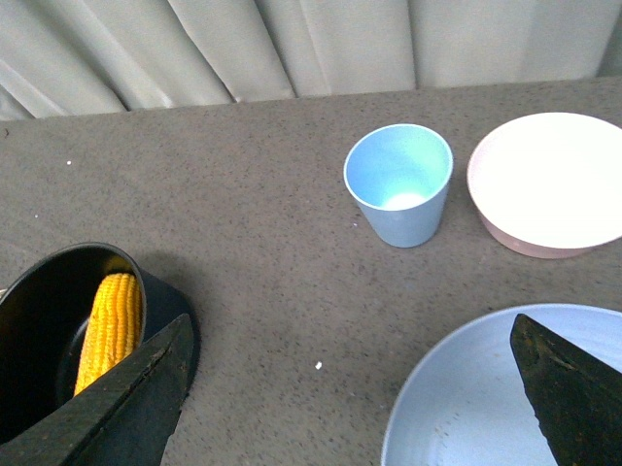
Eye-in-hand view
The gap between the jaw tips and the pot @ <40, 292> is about 364 mm.
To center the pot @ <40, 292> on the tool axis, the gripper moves 260 mm to the left and 152 mm down.
